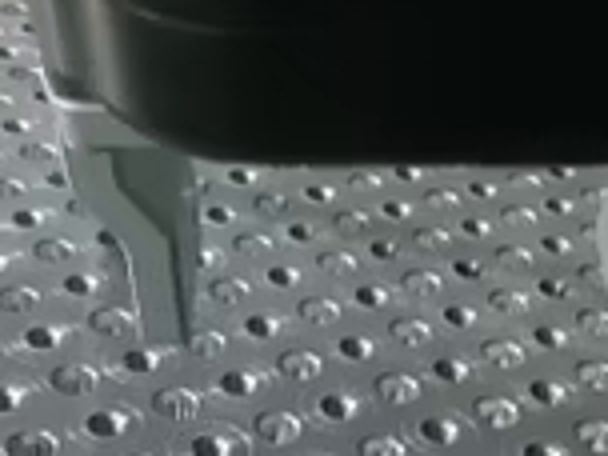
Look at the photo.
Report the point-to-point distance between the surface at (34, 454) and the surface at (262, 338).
Around 5.4 centimeters, point to point.
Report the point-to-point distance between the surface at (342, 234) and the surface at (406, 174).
Around 4.0 centimeters, point to point.
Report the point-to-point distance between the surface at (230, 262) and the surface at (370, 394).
Around 5.1 centimeters, point to point.
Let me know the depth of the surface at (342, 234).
28.8 centimeters, roughly.
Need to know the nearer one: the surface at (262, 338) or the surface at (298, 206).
The surface at (262, 338) is the nearer one.
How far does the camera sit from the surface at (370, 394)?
Approximately 23.9 centimeters.
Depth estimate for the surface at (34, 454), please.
It's about 21.6 centimeters away.
